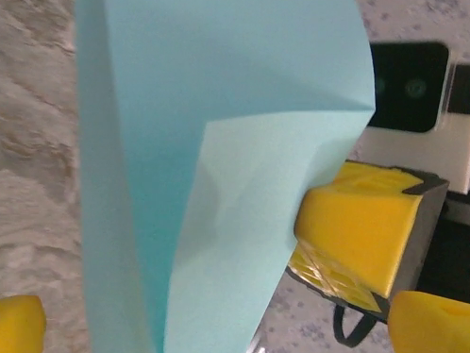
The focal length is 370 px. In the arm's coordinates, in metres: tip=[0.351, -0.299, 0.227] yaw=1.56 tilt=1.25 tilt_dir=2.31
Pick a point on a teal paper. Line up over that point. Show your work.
Teal paper: pixel (182, 208)
Going straight down, the gripper lands at: (214, 314)
Offset right in the picture: about -0.022 m
Offset up in the picture: about 0.024 m
Picture right, in the arm's axes = (cos(yaw), sin(yaw)) = (cos(1.56), sin(1.56)) = (0.011, 1.000)
Picture up, in the arm's axes = (-sin(yaw), cos(yaw)) = (-1.000, 0.011)
Move = offset right * picture right + offset up * picture up = -0.022 * (0.011, 1.000) + 0.024 * (-1.000, 0.011) = (-0.024, -0.022) m
Target = tip + move = (0.351, -0.299) + (-0.024, -0.022) = (0.327, -0.321) m
Distance to move = sqrt((-0.024)^2 + (-0.022)^2) = 0.033 m
Lined up to begin with (within 0.02 m)? 0.033 >= 0.02, so no
